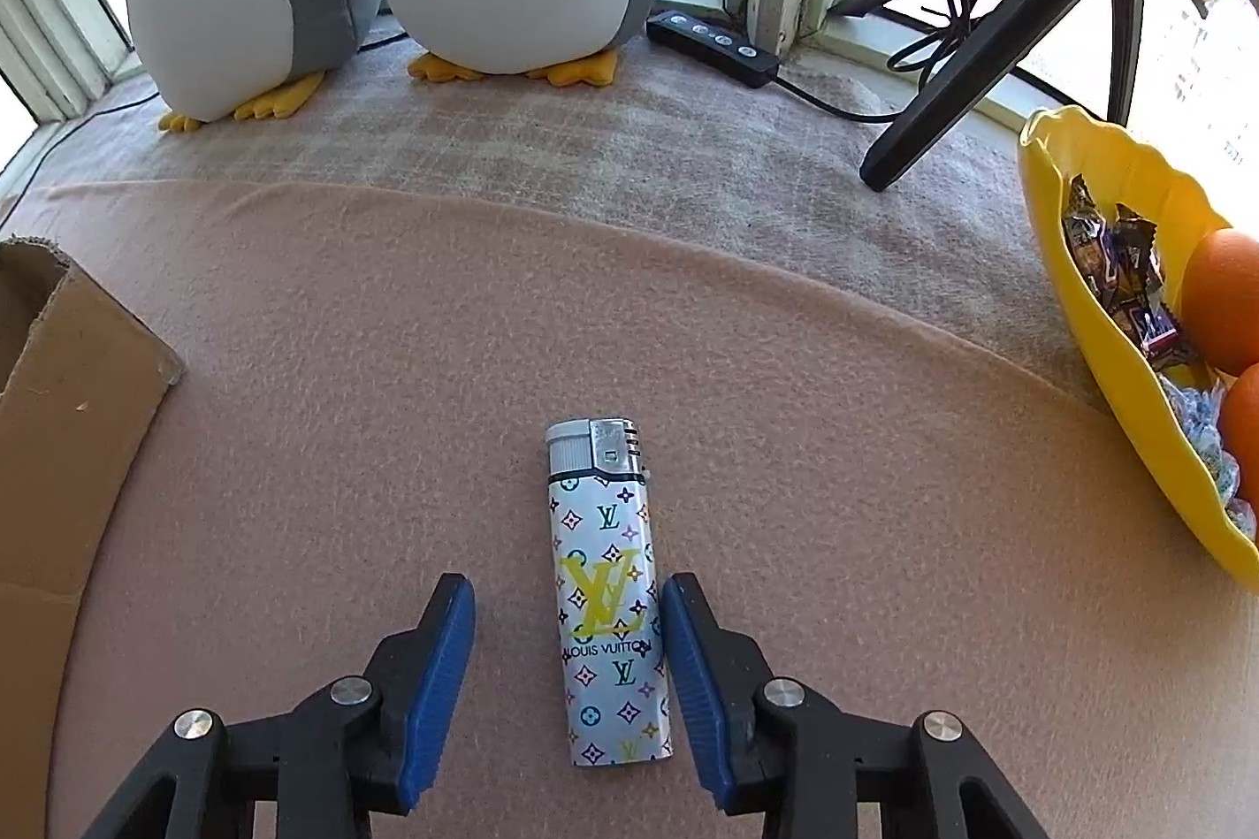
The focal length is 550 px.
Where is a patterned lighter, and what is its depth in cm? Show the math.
Location: (608, 594)
Opposite edges: (556, 597), (659, 587)
Apparent span = √((659 − 556)² + (597 − 587)²) = 103 px
Real span ≈ 2.3 cm
Distance = focal length × real span / apparent span = 550 × 2.3 / 103 = 12.3 cm
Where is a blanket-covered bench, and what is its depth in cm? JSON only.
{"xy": [387, 329], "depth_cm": 16.2}
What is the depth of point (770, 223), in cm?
16.7
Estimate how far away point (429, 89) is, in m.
0.22
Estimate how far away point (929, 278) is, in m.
0.15
